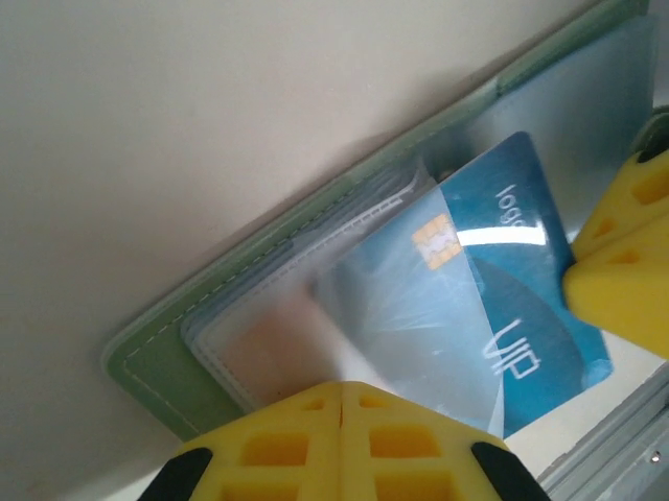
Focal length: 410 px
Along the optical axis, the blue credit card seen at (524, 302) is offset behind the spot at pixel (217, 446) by 0.036 meters.
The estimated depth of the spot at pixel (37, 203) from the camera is 0.061 meters.
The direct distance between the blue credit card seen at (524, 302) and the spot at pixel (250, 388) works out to 0.068 meters.
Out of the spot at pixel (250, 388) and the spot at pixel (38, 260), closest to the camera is the spot at pixel (38, 260).
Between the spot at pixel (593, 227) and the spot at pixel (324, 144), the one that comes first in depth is the spot at pixel (324, 144).
